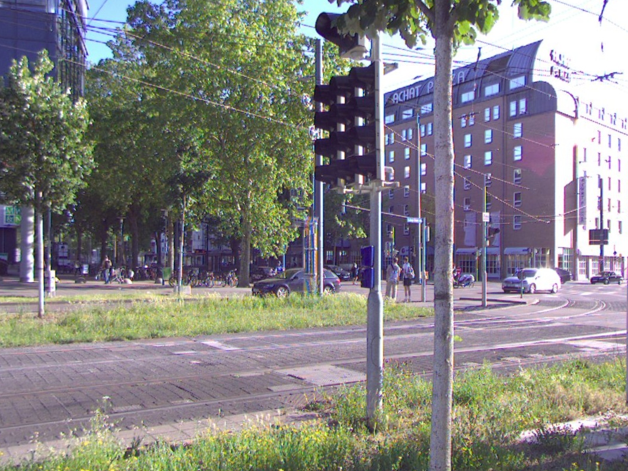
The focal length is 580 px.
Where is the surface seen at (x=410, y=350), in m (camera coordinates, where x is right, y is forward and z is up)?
(1.79, 10.80, -2.05)

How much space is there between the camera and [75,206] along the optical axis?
60.8 meters

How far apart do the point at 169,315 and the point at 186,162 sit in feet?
47.5

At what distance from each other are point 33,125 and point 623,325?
13502 mm

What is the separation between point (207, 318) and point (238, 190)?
80.4 ft

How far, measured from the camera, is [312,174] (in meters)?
6.14

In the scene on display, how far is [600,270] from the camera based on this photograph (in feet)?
225

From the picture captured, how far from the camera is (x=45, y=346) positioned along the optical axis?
10.5 meters

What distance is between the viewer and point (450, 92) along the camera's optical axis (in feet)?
10.8

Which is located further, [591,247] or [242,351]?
[591,247]

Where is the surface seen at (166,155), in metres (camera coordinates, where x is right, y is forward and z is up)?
(-8.05, 31.86, 4.18)

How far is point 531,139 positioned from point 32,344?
230 ft

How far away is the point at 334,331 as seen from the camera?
1311 centimetres

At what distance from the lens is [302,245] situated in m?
21.8

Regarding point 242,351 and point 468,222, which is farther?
point 468,222

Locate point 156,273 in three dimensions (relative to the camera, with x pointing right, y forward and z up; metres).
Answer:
(-12.72, 46.83, -2.94)

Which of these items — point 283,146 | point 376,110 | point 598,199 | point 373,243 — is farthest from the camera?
point 598,199

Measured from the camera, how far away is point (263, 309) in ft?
57.5

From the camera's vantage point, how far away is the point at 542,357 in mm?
10203

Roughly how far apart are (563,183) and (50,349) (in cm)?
7117

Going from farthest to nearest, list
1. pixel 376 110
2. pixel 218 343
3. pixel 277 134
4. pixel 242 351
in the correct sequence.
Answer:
1. pixel 277 134
2. pixel 218 343
3. pixel 242 351
4. pixel 376 110

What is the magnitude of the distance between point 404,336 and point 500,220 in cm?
6621

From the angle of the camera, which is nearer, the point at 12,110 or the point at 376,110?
the point at 376,110
